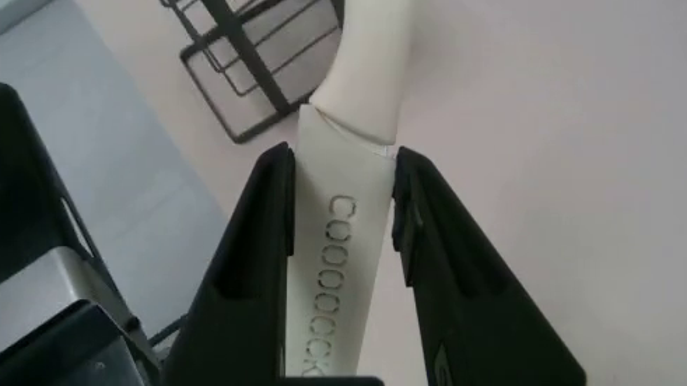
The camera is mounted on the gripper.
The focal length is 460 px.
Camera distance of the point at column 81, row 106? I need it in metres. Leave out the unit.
1.425
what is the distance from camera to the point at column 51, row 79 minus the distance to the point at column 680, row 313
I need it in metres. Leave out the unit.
1.207
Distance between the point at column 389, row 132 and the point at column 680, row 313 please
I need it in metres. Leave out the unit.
0.265
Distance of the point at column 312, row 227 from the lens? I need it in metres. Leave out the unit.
0.122
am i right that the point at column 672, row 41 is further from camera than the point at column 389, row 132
Yep.
